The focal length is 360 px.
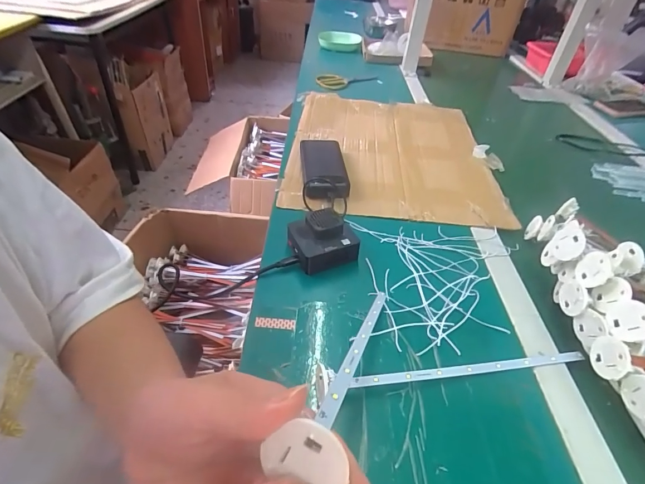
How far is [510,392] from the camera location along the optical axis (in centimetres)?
35.3

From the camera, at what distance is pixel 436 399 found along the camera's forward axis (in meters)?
0.35

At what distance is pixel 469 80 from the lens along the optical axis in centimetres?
116.8

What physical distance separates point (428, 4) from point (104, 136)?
63.72 inches

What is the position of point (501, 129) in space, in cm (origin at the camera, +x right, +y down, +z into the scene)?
(44.2, -27.8, 89.7)

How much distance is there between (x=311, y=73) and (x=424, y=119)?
2.412 ft

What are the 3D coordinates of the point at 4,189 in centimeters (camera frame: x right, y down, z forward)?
(-21.9, -3.6, 25.0)

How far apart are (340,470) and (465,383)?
0.826ft

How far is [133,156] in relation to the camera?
6.702 feet

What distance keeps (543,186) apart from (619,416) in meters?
0.57

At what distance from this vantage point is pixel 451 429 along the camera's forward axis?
32.7cm

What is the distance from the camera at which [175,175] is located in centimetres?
202.6

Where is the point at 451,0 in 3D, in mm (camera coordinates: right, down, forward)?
(481, -901, 1353)

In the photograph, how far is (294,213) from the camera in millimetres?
544

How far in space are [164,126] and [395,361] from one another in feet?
7.43

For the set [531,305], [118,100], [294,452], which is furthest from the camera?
[118,100]

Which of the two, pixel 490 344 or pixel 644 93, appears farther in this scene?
pixel 644 93

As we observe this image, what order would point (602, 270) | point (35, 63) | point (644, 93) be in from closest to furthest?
point (602, 270) < point (644, 93) < point (35, 63)

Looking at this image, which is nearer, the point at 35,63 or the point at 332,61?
the point at 332,61

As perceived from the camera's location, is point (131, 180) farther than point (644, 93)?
Yes

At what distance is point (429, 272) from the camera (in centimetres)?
46.5

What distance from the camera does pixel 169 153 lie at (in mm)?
2309

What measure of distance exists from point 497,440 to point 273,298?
26.4cm
